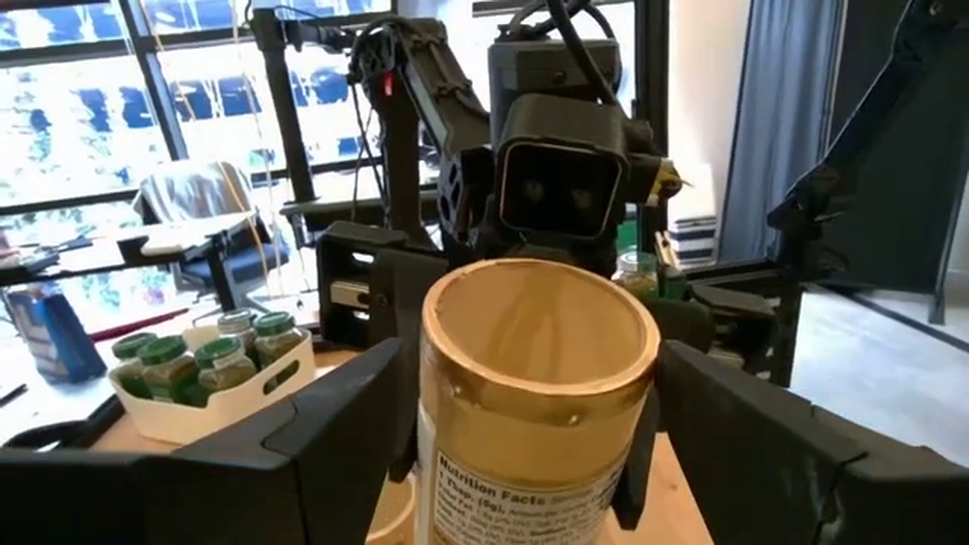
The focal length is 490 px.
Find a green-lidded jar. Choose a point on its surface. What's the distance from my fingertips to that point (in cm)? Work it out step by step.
Where the fingertips would meet: at (534, 364), depth: about 11.0 cm
Green-lidded jar: at (129, 370), depth: about 51.1 cm
Forward = object depth - fingertip depth = 51.1 - 11.0 = 40.1 cm
Right of the fingertips: about -38.8 cm
Down from the fingertips: about 7.7 cm
Distance = sqrt(forward^2 + right^2 + down^2) = sqrt(40.1^2 + (-38.8)^2 + 7.7^2) = 56.3 cm
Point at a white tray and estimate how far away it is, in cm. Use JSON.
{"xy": [170, 423], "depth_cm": 51.1}
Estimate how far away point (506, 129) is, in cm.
18.2
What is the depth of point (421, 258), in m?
0.176
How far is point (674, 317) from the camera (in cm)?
16.8
